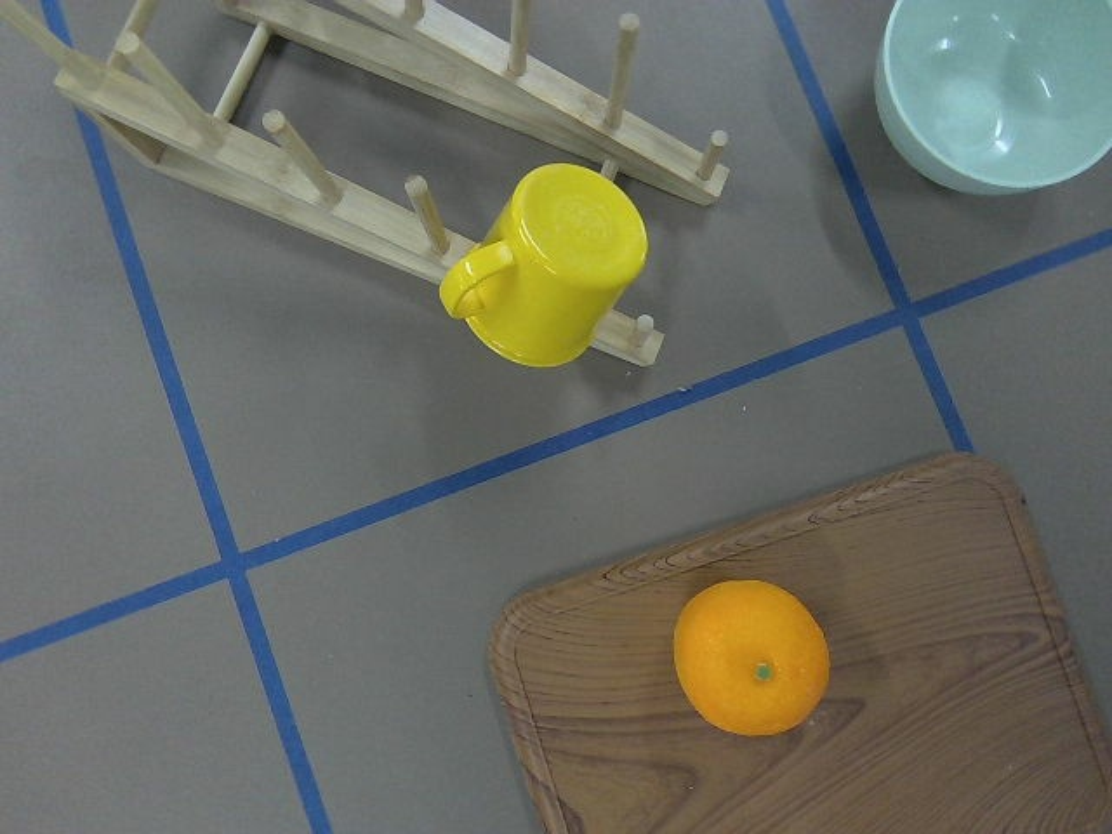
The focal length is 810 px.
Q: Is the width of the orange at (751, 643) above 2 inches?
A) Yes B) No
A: A)
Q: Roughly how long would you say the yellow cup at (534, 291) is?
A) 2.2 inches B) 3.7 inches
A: B)
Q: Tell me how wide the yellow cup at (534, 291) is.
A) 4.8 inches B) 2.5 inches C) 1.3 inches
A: B)
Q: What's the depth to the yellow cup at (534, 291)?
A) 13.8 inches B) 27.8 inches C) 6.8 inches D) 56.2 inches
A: A)
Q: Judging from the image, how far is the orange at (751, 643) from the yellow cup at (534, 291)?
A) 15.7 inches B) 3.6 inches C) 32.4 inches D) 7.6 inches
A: D)
